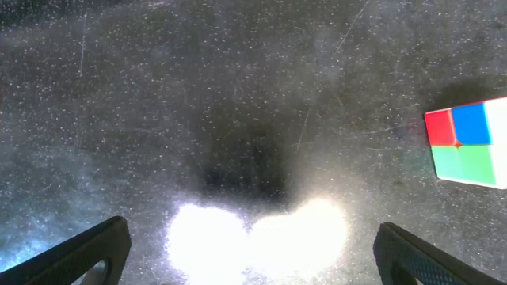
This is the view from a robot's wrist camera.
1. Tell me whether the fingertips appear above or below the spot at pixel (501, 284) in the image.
above
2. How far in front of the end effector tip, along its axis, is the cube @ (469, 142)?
8.2 centimetres
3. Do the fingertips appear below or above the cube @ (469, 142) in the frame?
below
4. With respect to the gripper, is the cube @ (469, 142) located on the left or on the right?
right
